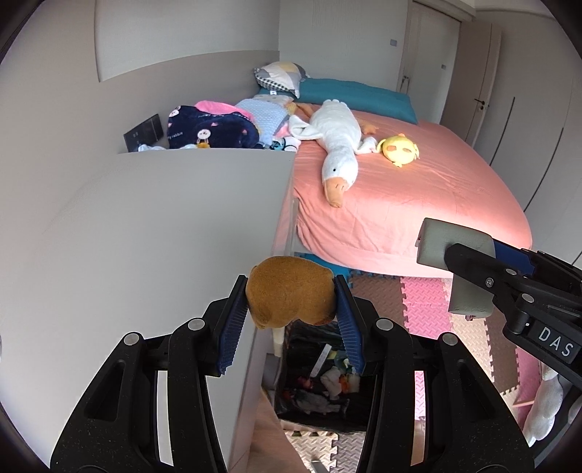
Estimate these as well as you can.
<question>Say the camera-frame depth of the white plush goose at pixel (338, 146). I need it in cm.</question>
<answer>about 88.2 centimeters</answer>
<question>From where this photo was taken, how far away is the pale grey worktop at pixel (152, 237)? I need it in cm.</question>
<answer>about 25.5 centimeters</answer>
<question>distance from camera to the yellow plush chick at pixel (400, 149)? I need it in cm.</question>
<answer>about 96.5 centimeters</answer>
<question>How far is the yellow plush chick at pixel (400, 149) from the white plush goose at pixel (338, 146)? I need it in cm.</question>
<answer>about 35.3 centimeters</answer>
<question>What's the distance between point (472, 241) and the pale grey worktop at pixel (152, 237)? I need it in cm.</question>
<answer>about 33.5 centimeters</answer>
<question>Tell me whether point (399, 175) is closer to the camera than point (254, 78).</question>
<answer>yes</answer>
